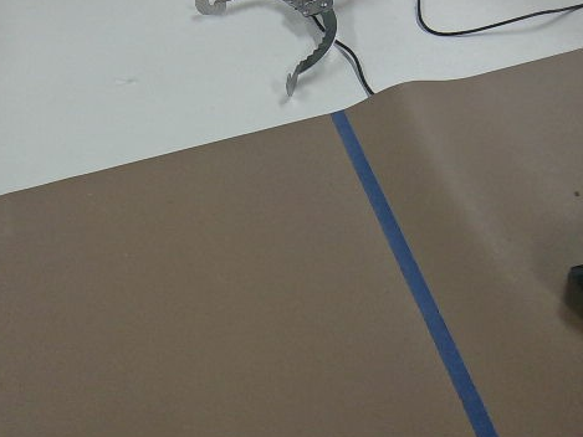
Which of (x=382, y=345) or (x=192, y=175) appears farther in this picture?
(x=192, y=175)

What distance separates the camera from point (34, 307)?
340mm

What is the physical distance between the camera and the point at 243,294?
34.0 cm

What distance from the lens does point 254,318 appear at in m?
0.331

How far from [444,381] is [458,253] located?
7.9cm

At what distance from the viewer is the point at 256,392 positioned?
30.9cm

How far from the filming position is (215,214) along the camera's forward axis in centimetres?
37.0

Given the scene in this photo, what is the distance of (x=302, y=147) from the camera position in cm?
39.6

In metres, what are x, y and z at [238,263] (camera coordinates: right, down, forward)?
(-0.032, 0.028, 0.351)

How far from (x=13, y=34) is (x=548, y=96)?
54.4 cm

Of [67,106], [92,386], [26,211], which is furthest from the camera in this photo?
[67,106]

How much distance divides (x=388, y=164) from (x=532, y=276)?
113 millimetres

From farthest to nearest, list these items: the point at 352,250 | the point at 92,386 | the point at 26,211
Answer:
the point at 26,211
the point at 352,250
the point at 92,386

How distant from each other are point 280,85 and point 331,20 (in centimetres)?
8.8

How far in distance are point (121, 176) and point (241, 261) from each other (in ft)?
0.352

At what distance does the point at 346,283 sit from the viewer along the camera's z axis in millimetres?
341

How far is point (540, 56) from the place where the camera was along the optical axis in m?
0.586

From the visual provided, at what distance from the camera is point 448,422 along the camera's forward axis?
0.296 metres

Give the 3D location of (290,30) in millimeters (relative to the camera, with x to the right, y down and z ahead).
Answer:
(-1, -201, 615)

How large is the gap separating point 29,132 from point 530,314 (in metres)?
0.465

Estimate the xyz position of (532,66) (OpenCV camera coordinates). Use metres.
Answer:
(0.178, -0.112, 0.427)

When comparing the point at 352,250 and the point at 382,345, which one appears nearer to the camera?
the point at 382,345

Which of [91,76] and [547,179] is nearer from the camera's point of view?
[547,179]
